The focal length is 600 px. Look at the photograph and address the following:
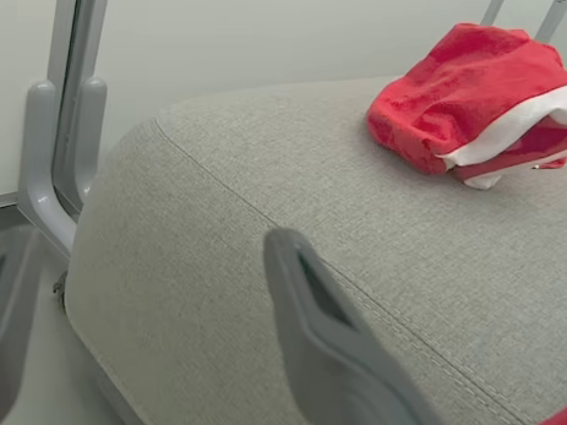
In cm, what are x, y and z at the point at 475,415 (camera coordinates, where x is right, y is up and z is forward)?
(9.5, -10.2, 32.2)

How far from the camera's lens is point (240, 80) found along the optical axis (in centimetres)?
97.0

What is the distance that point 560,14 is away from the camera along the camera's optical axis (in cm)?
136.2

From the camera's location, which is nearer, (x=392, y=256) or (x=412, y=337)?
(x=412, y=337)

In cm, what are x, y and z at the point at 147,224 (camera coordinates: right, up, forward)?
(-10.3, -1.0, 45.0)

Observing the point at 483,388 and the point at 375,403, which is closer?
the point at 375,403

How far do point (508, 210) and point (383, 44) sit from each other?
33.08 inches

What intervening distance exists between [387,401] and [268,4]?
2.986 ft

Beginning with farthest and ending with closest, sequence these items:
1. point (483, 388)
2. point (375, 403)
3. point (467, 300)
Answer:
1. point (467, 300)
2. point (483, 388)
3. point (375, 403)

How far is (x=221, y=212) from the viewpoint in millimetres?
417

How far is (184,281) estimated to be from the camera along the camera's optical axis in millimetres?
424

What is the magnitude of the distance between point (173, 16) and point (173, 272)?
1.564 ft

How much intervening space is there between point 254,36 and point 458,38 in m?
0.49

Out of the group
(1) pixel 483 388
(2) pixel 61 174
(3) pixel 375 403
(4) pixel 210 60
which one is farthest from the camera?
(4) pixel 210 60

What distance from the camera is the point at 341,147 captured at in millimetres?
469

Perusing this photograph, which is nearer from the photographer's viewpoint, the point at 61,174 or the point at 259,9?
the point at 61,174

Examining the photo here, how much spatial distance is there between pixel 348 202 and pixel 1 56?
0.46 metres

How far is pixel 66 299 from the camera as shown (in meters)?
0.56

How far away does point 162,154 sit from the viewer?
0.46 metres

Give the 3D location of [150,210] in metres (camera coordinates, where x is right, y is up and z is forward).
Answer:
(-0.101, 0.002, 0.450)

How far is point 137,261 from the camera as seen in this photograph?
45.6cm

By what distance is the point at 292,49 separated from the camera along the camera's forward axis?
3.348 ft

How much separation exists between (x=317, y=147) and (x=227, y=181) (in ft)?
0.26
